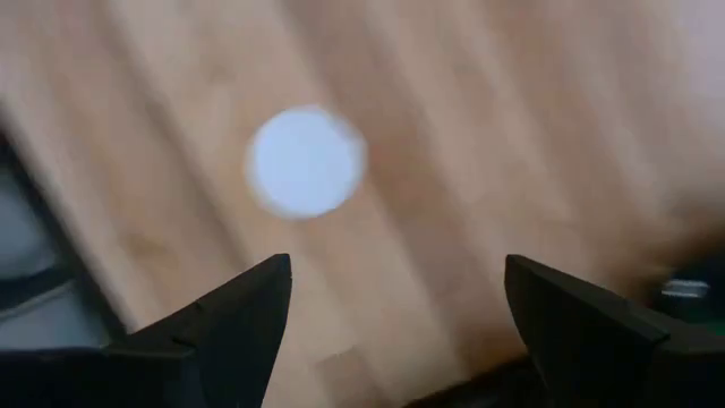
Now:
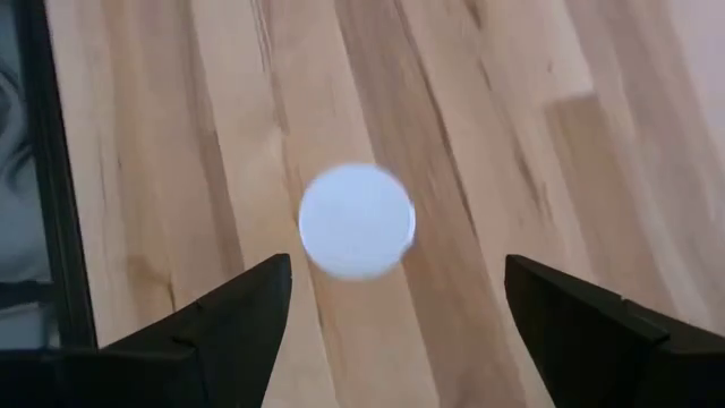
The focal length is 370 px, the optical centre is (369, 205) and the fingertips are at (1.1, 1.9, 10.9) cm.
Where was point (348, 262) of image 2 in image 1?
[311, 203]
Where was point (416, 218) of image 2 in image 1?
[368, 144]
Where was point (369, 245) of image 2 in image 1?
[321, 183]
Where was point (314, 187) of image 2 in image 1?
[263, 132]
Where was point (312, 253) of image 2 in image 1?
[278, 199]
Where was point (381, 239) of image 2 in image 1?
[330, 176]
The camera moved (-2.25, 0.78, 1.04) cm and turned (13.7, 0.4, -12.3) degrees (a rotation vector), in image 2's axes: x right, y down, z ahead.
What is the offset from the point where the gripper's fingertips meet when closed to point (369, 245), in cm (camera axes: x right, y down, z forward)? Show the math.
Match in image 1: (321, 183)
Lens distortion: small
With the camera's turn undone = (321, 183) rotated by (-13.7, -0.4, 12.3) degrees = (314, 261)
Disparity in x = 314 − 369 = -55 px
Pixels from centre = 314 − 369 = -55 px
Depth = (focal length × move right − pixels from centre × move ahead) ÷ disparity = (370 × (-2.25) − (-55) × 1.04) ÷ (-55) = (-832.5 − (-57.2)) ÷ (-55) = -775.3 ÷ (-55) = 14.1 cm
Right of the camera = (x − centre x) × depth ÷ focal length = (369 − 369) × 14.1 ÷ 370 = 0.0 cm
Down from the camera = (y − centre y) × depth ÷ focal length = (245 − 205) × 14.1 ÷ 370 = 1.5 cm
Offset = (right, down, depth) − fingertips = (0.0, 1.5, 14.1) − (1.1, 1.9, 10.9) = (-1.1, -0.4, 3.2) cm
Between the fingers? no
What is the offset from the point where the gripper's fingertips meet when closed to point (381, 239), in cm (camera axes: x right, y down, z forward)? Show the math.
Match in image 1: (330, 176)
Lens distortion: small
With the camera's turn undone = (330, 176) rotated by (-13.7, -0.4, 12.3) degrees = (325, 256)
Disparity in x = 325 − 381 = -56 px
Pixels from centre = 325 − 369 = -44 px
Depth = (focal length × move right − pixels from centre × move ahead) ÷ disparity = (370 × (-2.25) − (-44) × 1.04) ÷ (-56) = (-832.5 − (-45.76)) ÷ (-56) = -786.74 ÷ (-56) = 14.0 cm
Right of the camera = (x − centre x) × depth ÷ focal length = (381 − 369) × 14.0 ÷ 370 = 0.5 cm
Down from the camera = (y − centre y) × depth ÷ focal length = (239 − 205) × 14.0 ÷ 370 = 1.3 cm
Offset = (right, down, depth) − fingertips = (0.5, 1.3, 14.0) − (1.1, 1.9, 10.9) = (-0.6, -0.6, 3.1) cm
Between the fingers? no
